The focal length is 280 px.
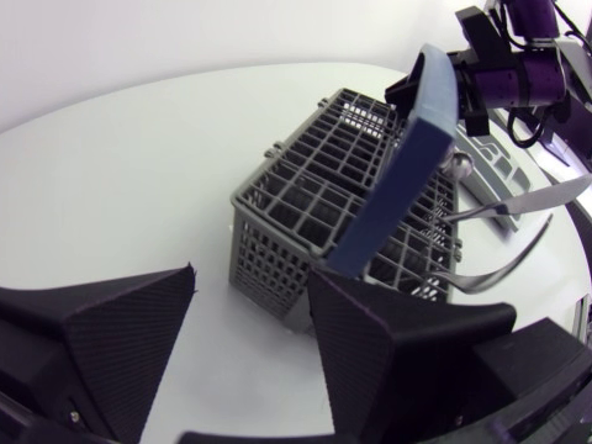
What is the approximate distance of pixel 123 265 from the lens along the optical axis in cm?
22.9

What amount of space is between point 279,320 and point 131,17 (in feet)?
1.675

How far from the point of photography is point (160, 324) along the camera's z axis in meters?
0.077

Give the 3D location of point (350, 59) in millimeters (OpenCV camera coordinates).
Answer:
(180, -490, 743)

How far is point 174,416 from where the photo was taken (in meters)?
0.166

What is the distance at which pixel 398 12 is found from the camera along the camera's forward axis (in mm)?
683

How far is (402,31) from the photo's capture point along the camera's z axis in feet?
2.502

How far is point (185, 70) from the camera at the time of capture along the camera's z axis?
47.6cm

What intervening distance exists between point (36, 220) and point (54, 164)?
0.097m

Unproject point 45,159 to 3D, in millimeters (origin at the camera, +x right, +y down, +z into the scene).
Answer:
(-351, -82, 268)

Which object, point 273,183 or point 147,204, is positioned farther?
point 147,204

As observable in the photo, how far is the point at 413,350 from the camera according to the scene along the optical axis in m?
0.041

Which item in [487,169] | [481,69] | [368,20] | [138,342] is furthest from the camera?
[368,20]

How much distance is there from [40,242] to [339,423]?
12.68 inches

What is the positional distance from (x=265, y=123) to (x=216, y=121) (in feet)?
0.253

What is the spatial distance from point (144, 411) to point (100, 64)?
52.9 centimetres

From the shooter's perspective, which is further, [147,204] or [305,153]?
[147,204]

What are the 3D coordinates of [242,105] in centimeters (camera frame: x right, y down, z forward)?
(-8.8, -19.7, 43.7)

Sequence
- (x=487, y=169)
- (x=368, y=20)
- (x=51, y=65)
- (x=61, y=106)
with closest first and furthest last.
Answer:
(x=51, y=65), (x=61, y=106), (x=487, y=169), (x=368, y=20)

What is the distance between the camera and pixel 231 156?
35.3 centimetres

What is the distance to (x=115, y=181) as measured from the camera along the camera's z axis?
0.283 metres

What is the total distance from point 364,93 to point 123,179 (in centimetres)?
53.7

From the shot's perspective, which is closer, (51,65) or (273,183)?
(273,183)
